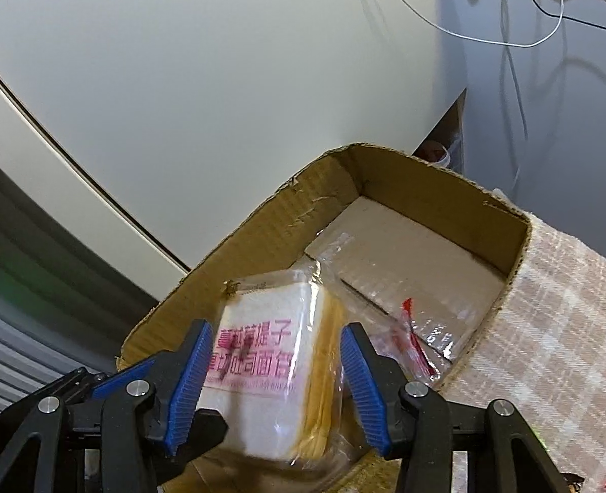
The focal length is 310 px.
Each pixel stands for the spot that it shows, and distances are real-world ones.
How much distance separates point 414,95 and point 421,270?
0.334m

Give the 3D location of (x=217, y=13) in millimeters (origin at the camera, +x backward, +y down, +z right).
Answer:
(-198, -193, -65)

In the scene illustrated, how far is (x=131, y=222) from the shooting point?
23.3 cm

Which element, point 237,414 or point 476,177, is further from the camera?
point 476,177

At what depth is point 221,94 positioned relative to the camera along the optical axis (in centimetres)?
23.8

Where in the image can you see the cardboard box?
(520, 234)

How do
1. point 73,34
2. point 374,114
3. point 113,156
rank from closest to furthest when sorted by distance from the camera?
point 73,34, point 113,156, point 374,114

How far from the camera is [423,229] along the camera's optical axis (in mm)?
239

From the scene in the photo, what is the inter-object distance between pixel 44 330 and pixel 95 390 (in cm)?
32.3

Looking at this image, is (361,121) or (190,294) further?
(361,121)

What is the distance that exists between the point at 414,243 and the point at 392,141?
0.254 metres

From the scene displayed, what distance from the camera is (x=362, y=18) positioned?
0.968ft

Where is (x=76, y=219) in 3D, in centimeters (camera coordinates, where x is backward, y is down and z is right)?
(-19.0, -2.1, -17.1)

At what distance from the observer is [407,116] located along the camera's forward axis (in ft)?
1.417

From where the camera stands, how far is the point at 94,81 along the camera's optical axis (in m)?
0.163

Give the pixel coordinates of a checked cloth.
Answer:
(575,315)

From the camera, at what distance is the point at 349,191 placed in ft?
0.900

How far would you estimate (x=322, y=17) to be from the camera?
26.3cm

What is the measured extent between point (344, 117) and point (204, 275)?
247 millimetres
